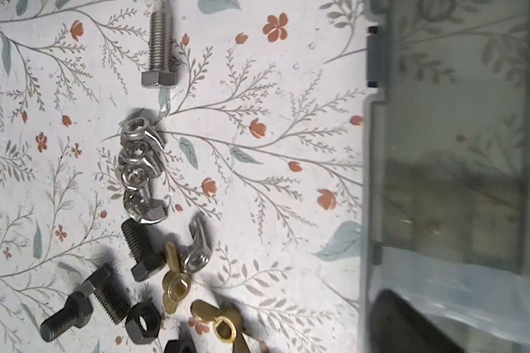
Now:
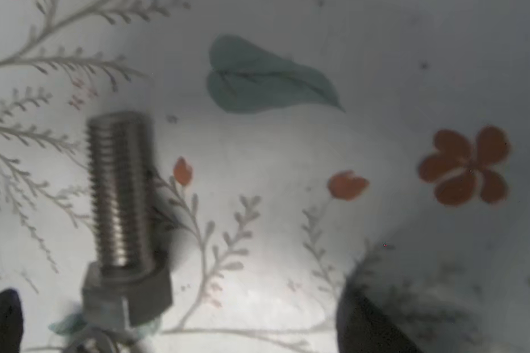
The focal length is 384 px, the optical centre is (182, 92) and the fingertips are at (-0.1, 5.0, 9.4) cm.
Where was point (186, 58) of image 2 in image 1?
out of view
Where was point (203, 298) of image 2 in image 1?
[188, 94]
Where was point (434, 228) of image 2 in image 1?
[267, 51]
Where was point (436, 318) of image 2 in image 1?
[267, 86]
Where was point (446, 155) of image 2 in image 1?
[270, 24]
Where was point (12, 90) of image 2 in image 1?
[120, 9]
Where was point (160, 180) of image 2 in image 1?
[176, 44]
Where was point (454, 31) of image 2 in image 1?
out of view
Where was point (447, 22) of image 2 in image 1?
out of view
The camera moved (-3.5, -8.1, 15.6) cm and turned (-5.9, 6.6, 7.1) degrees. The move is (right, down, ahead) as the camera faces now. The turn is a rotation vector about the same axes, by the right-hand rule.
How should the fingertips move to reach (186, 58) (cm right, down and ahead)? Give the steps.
Match in image 1: out of view, so can't triangulate
Estimated depth ≈ 10.0 cm
Right of the camera = (x - centre x) × depth / focal length = (186 - 182) × 10.0 / 384 = 0.1 cm
Down from the camera = (y - centre y) × depth / focal length = (58 - 92) × 10.0 / 384 = -0.9 cm
From the fingertips = (right, down, depth) - fingertips = (0.1, -0.9, 10.0) - (-0.1, 5.0, 9.4) = (0.2, -5.9, 0.6) cm
Would closing now pinch that exact spot? no
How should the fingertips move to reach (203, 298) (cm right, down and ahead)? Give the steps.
Match in image 1: (188, 94)
Lens distortion: small
With the camera's turn undone = (188, 94) rotated by (5.9, -6.6, -7.1) degrees = (141, 56)
Shift in y = 56 - 298 = -242 px
Pixels from centre = 56 - 92 = -36 px
Depth = (focal length × move down - pixels from centre × move ahead) / shift = (384 × (-8.1) - (-36) × 15.6) / (-242) = (-3110.4 - (-561.6)) / (-242) = -2548.8 / (-242) = 10.5 cm
Right of the camera ≈ 0.6 cm
Down from the camera ≈ 5.3 cm
From the fingertips = (right, down, depth) - fingertips = (0.6, 5.3, 10.5) - (-0.1, 5.0, 9.4) = (0.7, 0.3, 1.1) cm
Would closing now pinch that exact spot? maybe
